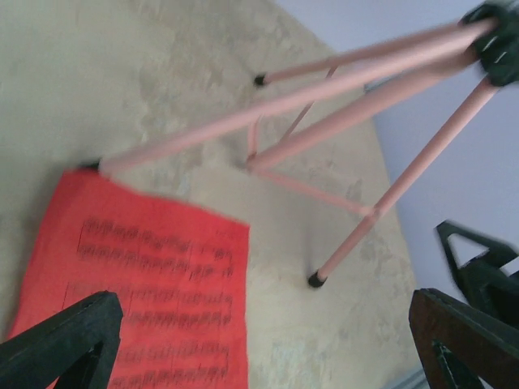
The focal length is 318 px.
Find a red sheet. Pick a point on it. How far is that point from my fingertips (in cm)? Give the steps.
Where the fingertips would meet: at (264, 307), depth ≈ 9.5 cm
Red sheet: at (138, 285), depth ≈ 26.1 cm
Forward = object depth − fingertip depth = 26.1 − 9.5 = 16.6 cm
Right of the fingertips ≈ -10.2 cm
Down from the fingertips ≈ 4.0 cm
Distance = √(forward² + right² + down²) = √(16.6² + (-10.2)² + 4.0²) = 19.9 cm
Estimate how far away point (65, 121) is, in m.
0.264
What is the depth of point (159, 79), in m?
0.352
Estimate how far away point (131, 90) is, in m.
0.321
